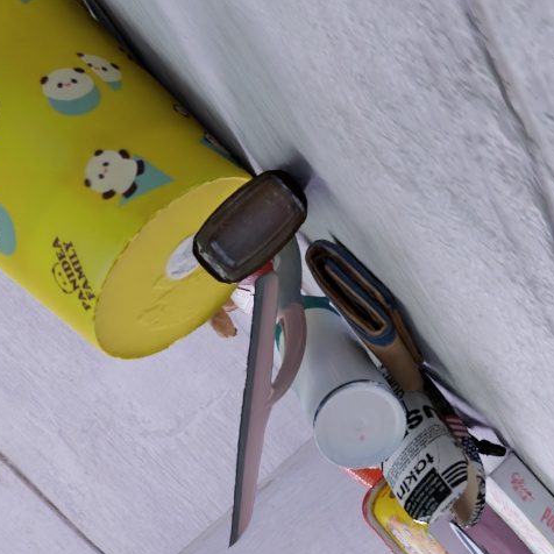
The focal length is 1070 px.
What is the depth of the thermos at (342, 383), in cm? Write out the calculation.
Edge pixels: (304, 298), (406, 433)
Real span across the line of sight ≈ 13.3 cm
Span in pixels = √((406 − 304)² + (433 − 298)²) = 169 px
Depth = focal length × real span ÷ span in pixels = 1070 × 13.3 ÷ 169 = 84.2 cm
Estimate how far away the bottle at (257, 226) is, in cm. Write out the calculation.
Edge pixels: (296, 180), (206, 271)
Real span across the line of sight ≈ 8.6 cm
Span in pixels = √((296 − 206)² + (271 − 180)²) = 128 px
Depth = focal length × real span ÷ span in pixels = 1070 × 8.6 ÷ 128 = 71.9 cm
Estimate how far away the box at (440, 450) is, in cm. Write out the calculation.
Edge pixels: (401, 396), (480, 514)
Real span across the line of sight ≈ 10.9 cm
Span in pixels = √((480 − 401)² + (514 − 396)²) = 142 px
Depth = focal length × real span ÷ span in pixels = 1070 × 10.9 ÷ 142 = 82.1 cm
